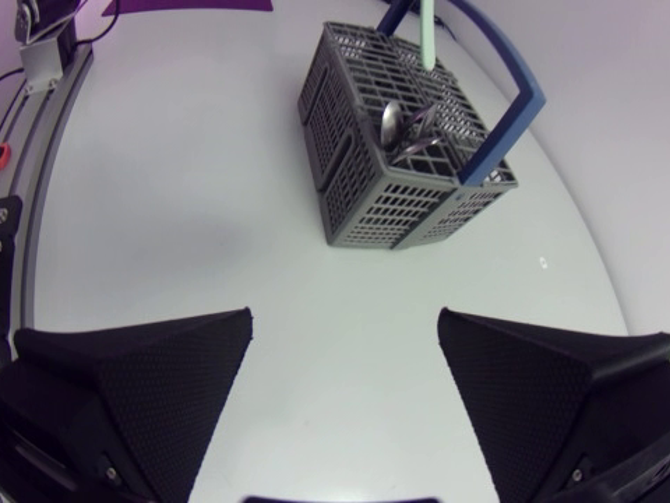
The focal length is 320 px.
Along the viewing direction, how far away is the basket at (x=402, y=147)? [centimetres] about 20.2 centimetres
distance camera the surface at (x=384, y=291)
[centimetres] about 29.5 centimetres
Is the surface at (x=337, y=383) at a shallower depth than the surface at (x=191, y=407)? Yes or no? no
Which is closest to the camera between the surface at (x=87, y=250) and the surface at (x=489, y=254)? the surface at (x=87, y=250)
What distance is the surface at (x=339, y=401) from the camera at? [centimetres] about 23.6 centimetres
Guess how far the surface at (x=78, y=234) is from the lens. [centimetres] about 21.5 centimetres
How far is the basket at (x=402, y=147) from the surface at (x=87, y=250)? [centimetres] about 27.0 centimetres
